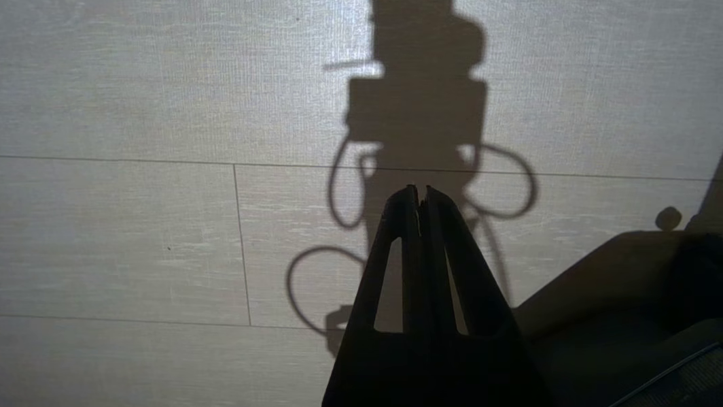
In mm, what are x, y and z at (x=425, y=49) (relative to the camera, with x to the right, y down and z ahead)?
(59, -140, 403)

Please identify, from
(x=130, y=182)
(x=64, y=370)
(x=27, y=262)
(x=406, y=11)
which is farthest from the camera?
(x=64, y=370)

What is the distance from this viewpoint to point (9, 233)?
499 mm

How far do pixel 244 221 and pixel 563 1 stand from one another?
0.369 meters

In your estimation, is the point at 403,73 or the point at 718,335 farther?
the point at 403,73

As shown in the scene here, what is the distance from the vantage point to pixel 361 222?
1.525 feet

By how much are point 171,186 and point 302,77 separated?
0.179m

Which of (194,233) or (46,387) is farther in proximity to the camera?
(46,387)

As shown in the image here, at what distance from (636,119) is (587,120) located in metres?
0.047

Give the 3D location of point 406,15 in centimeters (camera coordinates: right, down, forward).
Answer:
(4.0, -16.6, 39.4)

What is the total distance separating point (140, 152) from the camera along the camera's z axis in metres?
0.453

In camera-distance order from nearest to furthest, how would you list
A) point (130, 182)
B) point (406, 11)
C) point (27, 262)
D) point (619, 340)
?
point (406, 11), point (619, 340), point (130, 182), point (27, 262)

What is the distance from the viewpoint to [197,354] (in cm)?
54.2

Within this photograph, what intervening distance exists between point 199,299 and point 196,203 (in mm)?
119

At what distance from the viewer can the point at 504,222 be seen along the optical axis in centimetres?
45.6

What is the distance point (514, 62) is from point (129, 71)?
14.17 inches

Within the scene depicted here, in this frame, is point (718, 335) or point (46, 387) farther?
point (46, 387)

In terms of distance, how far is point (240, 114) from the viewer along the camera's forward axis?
0.433m

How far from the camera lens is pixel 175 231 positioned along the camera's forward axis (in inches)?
18.98

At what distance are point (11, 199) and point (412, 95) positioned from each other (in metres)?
0.439

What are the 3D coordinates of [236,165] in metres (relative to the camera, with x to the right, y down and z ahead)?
(-0.126, -0.038, 0.451)

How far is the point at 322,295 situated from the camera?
0.498 m

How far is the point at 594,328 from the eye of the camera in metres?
0.460
